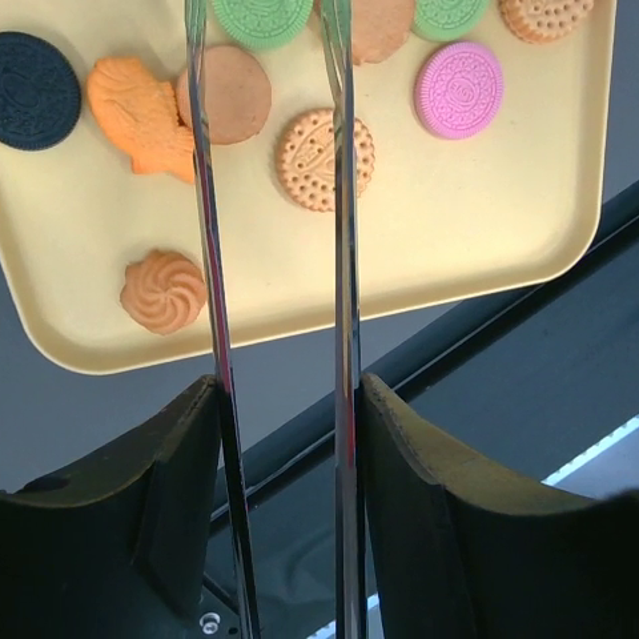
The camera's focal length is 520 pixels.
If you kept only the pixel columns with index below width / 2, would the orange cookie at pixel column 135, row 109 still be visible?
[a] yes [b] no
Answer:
a
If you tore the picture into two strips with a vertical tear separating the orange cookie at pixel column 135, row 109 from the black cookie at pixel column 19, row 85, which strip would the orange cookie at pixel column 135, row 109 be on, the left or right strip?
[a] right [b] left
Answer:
a
